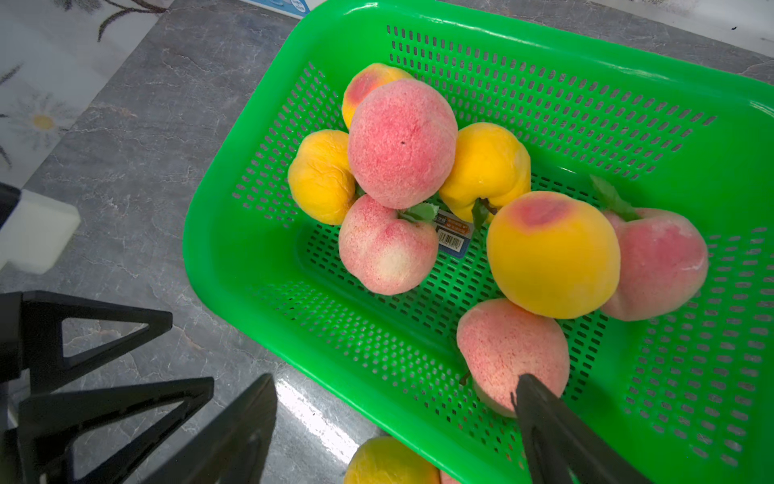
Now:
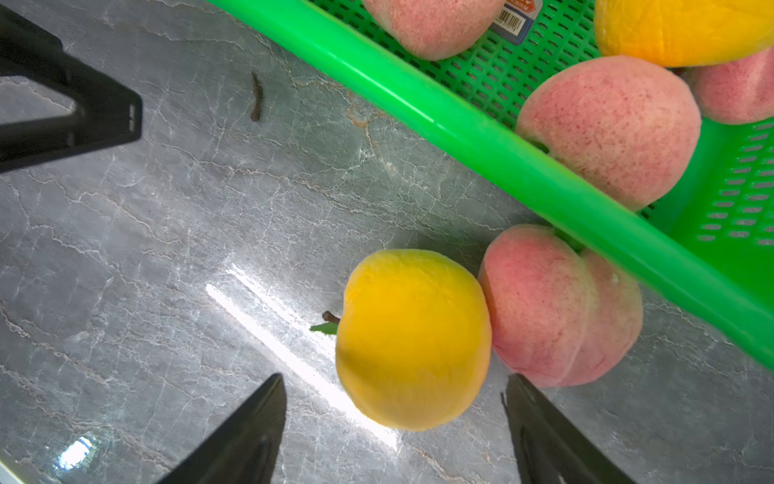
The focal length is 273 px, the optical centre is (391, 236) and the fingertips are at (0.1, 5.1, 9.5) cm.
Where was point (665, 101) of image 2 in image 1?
[526, 357]
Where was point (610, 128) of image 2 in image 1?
[494, 374]
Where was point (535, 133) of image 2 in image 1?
[463, 356]
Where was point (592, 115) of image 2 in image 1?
[483, 362]
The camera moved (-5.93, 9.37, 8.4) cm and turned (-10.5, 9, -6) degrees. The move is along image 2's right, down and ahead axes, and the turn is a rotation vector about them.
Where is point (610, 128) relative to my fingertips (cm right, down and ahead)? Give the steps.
Same point in image 1: (494, 374)
Lens distortion: small, but non-square pixels can throw off triangulation
Estimated depth ≈ 11.0 cm
Right of the camera ≈ 8.8 cm
Down from the camera ≈ -4.1 cm
Offset = (right, down, depth) - fingertips = (8.8, -4.1, 11.0) - (0.1, 5.1, 9.5) = (8.7, -9.2, 1.5) cm
Between the fingers? no
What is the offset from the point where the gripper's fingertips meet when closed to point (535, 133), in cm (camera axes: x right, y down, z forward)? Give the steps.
Same point in image 1: (463, 356)
Lens distortion: small, but non-square pixels can throw off triangulation
Estimated depth ≈ 13.4 cm
Right of the camera ≈ 7.1 cm
Down from the camera ≈ -4.7 cm
Offset = (right, down, depth) - fingertips = (7.1, -4.7, 13.4) - (0.1, 5.1, 9.5) = (7.0, -9.8, 3.9) cm
Between the fingers? no
